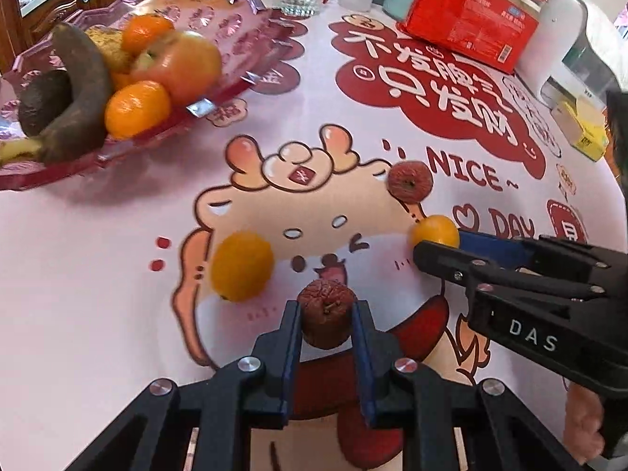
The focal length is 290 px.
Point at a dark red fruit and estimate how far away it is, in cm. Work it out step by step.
Pixel: (411, 180)
Edges: (410, 161), (410, 204)
Size in pixels = 204 - 161 = 43 px
Actual size ~ 3.1 cm
Distance = focal length * actual size / size in pixels = 290 * 3.1 / 43 = 20.9 cm
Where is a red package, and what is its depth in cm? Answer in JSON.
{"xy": [455, 13], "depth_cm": 33.4}
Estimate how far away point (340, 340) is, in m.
0.125
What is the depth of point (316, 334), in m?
0.122
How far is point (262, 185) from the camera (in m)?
0.188
